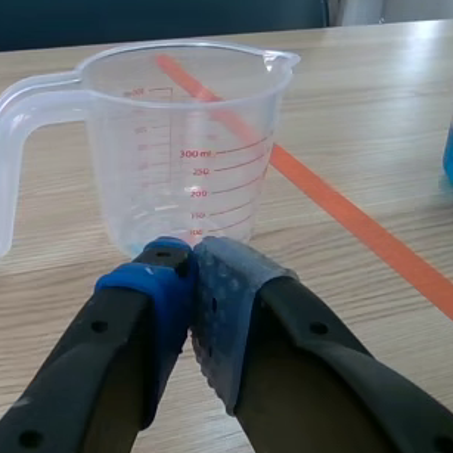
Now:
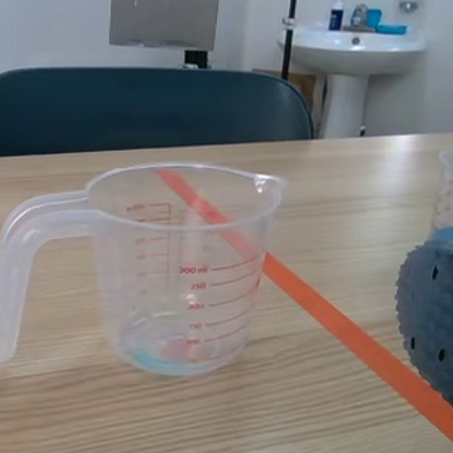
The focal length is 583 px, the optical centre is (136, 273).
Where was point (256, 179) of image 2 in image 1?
[265, 55]
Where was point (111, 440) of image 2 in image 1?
hidden
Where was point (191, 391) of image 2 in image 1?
hidden
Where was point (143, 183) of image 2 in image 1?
[142, 64]
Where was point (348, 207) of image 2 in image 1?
[365, 97]
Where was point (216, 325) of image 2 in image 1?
[220, 215]
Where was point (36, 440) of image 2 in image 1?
[33, 335]
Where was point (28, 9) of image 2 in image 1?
out of view
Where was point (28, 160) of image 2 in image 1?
[24, 54]
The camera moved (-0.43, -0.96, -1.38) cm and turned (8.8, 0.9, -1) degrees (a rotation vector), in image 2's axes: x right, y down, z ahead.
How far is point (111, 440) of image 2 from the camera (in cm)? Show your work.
Same point in image 1: hidden, so can't triangulate
Depth by eye ≈ 24.8 cm
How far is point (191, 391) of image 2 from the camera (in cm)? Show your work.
Same point in image 1: hidden, so can't triangulate
Depth by eye ≈ 28.0 cm
